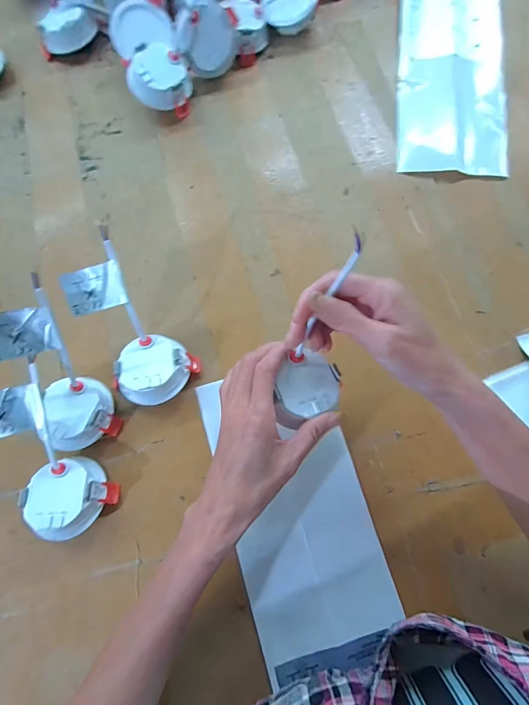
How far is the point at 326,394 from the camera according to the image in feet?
0.972

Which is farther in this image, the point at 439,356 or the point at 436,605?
the point at 436,605

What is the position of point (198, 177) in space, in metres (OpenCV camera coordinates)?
(-0.079, -0.210, 0.432)

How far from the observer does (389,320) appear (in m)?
0.255

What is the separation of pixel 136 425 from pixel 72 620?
181 millimetres

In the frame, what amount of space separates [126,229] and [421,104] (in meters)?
0.390

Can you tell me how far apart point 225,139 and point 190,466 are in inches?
15.12

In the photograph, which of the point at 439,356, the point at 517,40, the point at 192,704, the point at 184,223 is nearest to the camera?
the point at 439,356

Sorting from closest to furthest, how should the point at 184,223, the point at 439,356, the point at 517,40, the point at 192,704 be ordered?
the point at 439,356, the point at 192,704, the point at 184,223, the point at 517,40

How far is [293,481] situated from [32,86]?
1.939ft

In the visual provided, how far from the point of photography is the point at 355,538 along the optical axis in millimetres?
337

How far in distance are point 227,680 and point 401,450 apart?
255 millimetres

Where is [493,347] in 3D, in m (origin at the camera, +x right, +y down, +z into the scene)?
(0.239, -0.005, 0.375)

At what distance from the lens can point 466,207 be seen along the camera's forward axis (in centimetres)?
41.5

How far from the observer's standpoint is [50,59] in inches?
18.75

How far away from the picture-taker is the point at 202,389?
0.369 meters

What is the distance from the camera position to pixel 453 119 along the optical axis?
42.8 cm

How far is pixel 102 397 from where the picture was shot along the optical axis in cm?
35.6

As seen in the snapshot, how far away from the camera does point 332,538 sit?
336 millimetres

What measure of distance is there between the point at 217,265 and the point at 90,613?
0.362 metres

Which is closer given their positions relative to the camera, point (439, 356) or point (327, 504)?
point (439, 356)

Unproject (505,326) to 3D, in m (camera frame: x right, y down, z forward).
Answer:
(0.255, -0.027, 0.381)

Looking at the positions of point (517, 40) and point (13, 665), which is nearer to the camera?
point (13, 665)
